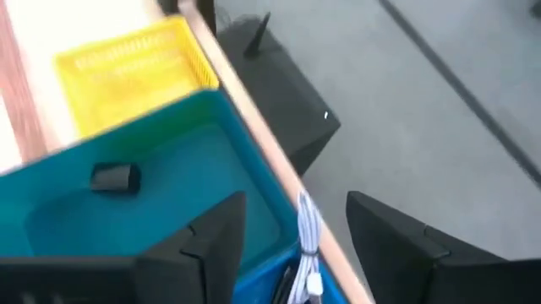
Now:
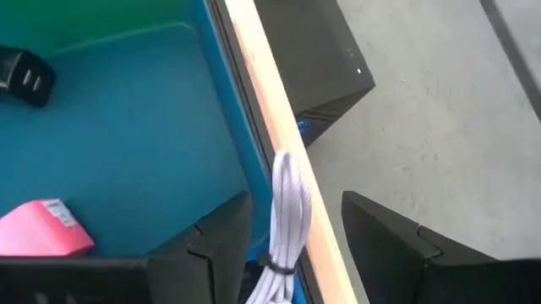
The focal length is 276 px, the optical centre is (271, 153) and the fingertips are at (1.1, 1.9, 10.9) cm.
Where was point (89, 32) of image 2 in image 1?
[158, 141]
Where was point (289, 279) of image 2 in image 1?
[315, 259]
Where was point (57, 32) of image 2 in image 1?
[141, 146]
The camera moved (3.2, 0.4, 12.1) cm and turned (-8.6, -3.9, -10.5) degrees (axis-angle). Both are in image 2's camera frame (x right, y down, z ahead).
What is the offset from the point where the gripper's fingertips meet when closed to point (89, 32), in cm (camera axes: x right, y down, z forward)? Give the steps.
Match in image 1: (158, 141)
Lens distortion: small
Without the rotation = (158, 141) rotated by (8.6, 3.9, 10.5) degrees = (185, 81)
Disparity in x = 185 - 89 = 96 px
Pixels from centre = 185 - 271 = -86 px
Depth = (focal length · move right - pixels from centre · move ahead) / disparity = (276 · 3.2 - (-86) · 12.1) / 96 = (883.2 - (-1040.6)) / 96 = 1923.8 / 96 = 20.0 cm
Right of the camera ≈ -13.4 cm
Down from the camera ≈ -8.9 cm
Offset = (right, down, depth) - fingertips = (-13.4, -8.9, 20.0) - (1.1, 1.9, 10.9) = (-14.5, -10.8, 9.1) cm
If I closed now, would that point be between the fingertips? no
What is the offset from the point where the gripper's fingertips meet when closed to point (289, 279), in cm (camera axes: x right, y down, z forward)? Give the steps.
Match in image 1: (315, 259)
Lens distortion: small
Without the rotation = (315, 259) rotated by (8.6, 3.9, 10.5) degrees = (316, 222)
Disparity in y = 222 - 279 = -57 px
Pixels from centre = 222 - 153 = 69 px
Depth = (focal length · move down - pixels from centre · move ahead) / disparity = (276 · 0.4 - 69 · 12.1) / (-57) = (110.4 - 834.9) / (-57) = -724.5 / (-57) = 12.7 cm
Right of the camera = (x - centre x) · depth / focal length = (289 - 271) · 12.7 / 276 = 0.8 cm
Down from the camera = (y - centre y) · depth / focal length = (279 - 153) · 12.7 / 276 = 5.8 cm
Offset = (right, down, depth) - fingertips = (0.8, 5.8, 12.7) - (1.1, 1.9, 10.9) = (-0.3, 3.9, 1.8) cm
If I closed now, would that point be between the fingertips? no
